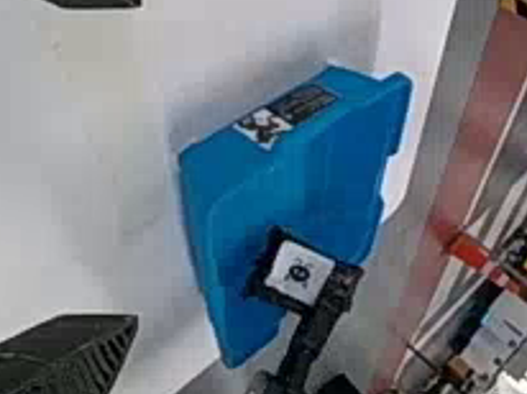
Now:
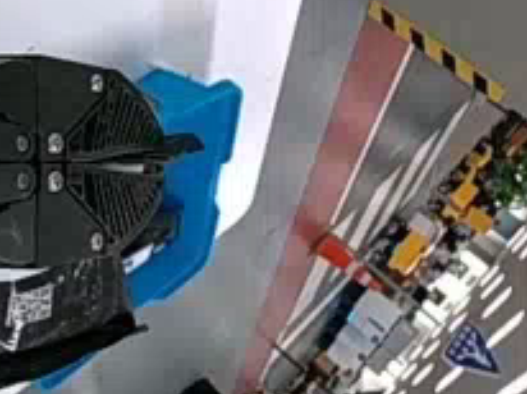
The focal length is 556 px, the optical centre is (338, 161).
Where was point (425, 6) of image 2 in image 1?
out of view
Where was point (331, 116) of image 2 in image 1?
[463, 113]
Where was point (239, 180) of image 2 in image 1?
[399, 172]
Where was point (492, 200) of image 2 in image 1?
out of view
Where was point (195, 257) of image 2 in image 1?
[360, 245]
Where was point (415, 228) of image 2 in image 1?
out of view
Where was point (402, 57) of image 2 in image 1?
out of view
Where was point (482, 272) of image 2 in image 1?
out of view
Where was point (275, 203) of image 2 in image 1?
[408, 202]
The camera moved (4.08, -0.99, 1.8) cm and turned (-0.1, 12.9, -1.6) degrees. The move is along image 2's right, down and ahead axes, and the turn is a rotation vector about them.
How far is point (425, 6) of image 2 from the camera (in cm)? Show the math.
In image 1: out of view, so can't triangulate
Estimated depth ≈ 257.7 cm
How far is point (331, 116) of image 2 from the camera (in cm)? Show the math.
In image 1: (463, 113)
Lens distortion: small
With the camera's turn undone = (463, 113) rotated by (0.1, -12.9, 1.6) degrees = (337, 115)
Disparity in x = 337 − 331 = 6 px, too small to triangulate
Estimated depth ≈ 342.2 cm
